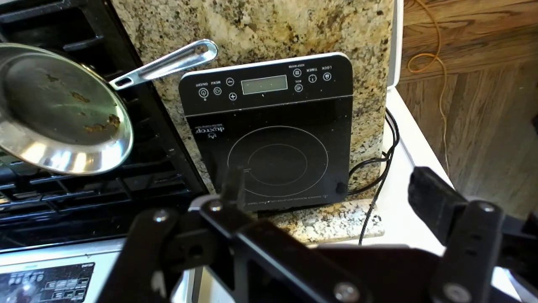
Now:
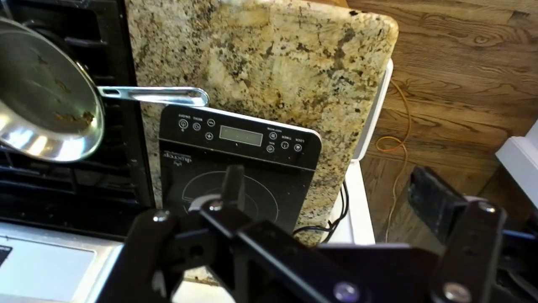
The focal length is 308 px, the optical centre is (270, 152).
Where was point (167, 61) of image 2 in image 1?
[165, 34]
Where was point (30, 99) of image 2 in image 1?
[58, 121]
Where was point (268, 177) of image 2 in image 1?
[306, 119]
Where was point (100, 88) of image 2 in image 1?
[112, 82]
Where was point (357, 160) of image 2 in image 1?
[393, 87]
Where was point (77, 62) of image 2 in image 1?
[82, 64]
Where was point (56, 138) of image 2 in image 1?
[93, 150]
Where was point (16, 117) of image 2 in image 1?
[51, 142]
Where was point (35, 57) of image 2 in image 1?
[44, 77]
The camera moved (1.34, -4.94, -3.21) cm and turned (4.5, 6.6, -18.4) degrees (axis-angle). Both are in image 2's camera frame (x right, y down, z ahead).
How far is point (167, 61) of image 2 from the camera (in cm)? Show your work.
In image 1: (165, 34)
Lens distortion: small
With the camera's turn undone = (165, 34) rotated by (-4.5, -6.6, 18.4) degrees = (168, 24)
Shift in y = 24 − 61 = -37 px
Pixels from centre = 24 − 152 = -128 px
Depth = (focal length × move down − pixels from centre × move ahead) ÷ shift = (308 × (-4.94) − (-128) × (-3.21)) ÷ (-37) = (-1521.52 − 410.88) ÷ (-37) = -1932.4 ÷ (-37) = 52.2 cm
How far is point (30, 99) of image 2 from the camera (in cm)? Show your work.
In image 1: (58, 121)
Lens distortion: small
With the camera's turn undone = (58, 121) rotated by (-4.5, -6.6, 18.4) degrees = (24, 67)
Shift in y = 67 − 99 = -32 px
Pixels from centre = 67 − 152 = -85 px
Depth = (focal length × move down − pixels from centre × move ahead) ÷ shift = (308 × (-4.94) − (-85) × (-3.21)) ÷ (-32) = (-1521.52 − 272.85) ÷ (-32) = -1794.37 ÷ (-32) = 56.1 cm
